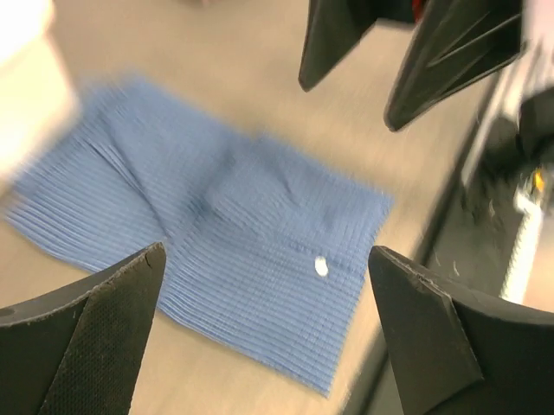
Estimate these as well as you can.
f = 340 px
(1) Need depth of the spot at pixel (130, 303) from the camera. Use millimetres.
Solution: Somewhere near 111mm.
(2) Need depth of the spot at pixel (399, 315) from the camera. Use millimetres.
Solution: Somewhere near 118mm.
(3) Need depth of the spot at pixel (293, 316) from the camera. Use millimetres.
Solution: Somewhere near 360mm.
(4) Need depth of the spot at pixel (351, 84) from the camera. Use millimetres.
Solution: Somewhere near 516mm.
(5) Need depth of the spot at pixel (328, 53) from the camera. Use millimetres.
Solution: Somewhere near 246mm.
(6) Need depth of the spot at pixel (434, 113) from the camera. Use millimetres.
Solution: Somewhere near 524mm.
